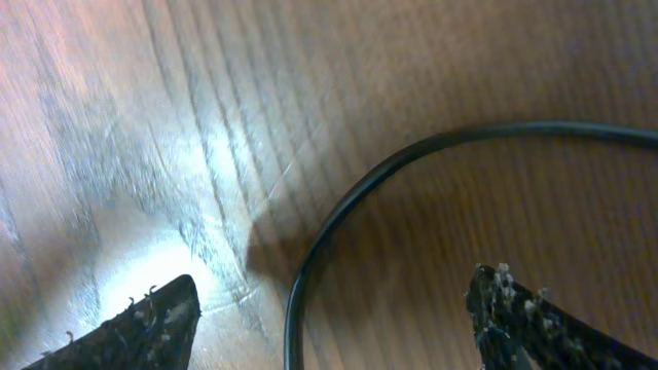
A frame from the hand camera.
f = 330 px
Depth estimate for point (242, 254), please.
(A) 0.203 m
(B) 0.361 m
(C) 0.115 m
(C)
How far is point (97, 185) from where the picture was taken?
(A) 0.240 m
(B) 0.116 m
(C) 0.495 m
(B)
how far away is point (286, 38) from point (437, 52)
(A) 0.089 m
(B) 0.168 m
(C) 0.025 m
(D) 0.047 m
(D)
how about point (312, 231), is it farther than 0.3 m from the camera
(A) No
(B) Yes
(A)
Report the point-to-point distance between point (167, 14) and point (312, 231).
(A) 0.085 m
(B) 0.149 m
(A)
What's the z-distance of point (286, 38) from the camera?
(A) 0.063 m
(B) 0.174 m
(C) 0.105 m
(C)
